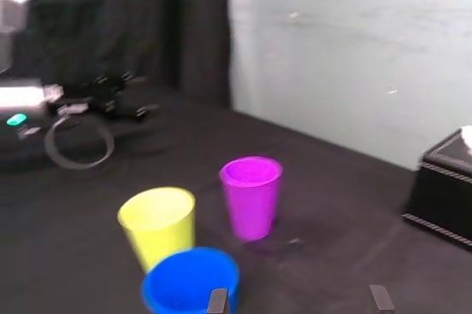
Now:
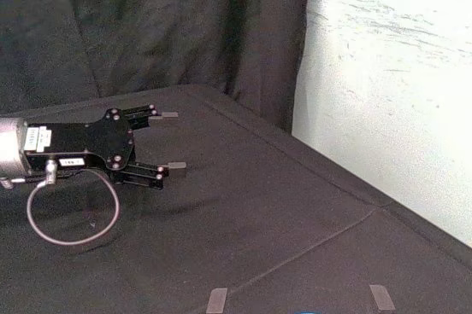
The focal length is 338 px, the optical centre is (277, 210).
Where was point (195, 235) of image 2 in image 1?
[169, 162]
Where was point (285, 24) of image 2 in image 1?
[215, 29]
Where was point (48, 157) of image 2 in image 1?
[61, 104]
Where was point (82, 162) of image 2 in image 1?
[86, 107]
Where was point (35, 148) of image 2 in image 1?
[53, 97]
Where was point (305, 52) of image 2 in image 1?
[235, 54]
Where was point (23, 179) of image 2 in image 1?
[38, 129]
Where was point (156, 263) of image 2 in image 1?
[145, 177]
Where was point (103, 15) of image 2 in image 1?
[65, 28]
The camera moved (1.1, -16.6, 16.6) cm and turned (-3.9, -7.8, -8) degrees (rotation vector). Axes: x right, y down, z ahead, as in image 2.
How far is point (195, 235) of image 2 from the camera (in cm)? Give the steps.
Same point in image 1: (169, 162)
Lens distortion: small
Without the rotation = (169, 162) rotated by (3.9, 7.8, 8) degrees = (226, 129)
Parallax in y = 129 - 235 = -106 px
Pixels from centre = 129 - 210 = -81 px
Depth = (focal length * move down - pixels from centre * move ahead) / parallax = (338 * (-16.6) - (-81) * 16.6) / (-106) = (-5610.8 - (-1344.6)) / (-106) = -4266.2 / (-106) = 40.2 cm
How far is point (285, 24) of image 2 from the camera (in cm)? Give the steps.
Same point in image 1: (215, 29)
Lens distortion: small
Without the rotation = (215, 29) rotated by (3.9, 7.8, 8) degrees = (288, -4)
Parallax in y = -4 - 24 = -28 px
Pixels from centre = -4 - 210 = -214 px
Depth = (focal length * move down - pixels from centre * move ahead) / parallax = (338 * (-16.6) - (-214) * 16.6) / (-28) = (-5610.8 - (-3552.4)) / (-28) = -2058.4 / (-28) = 73.5 cm
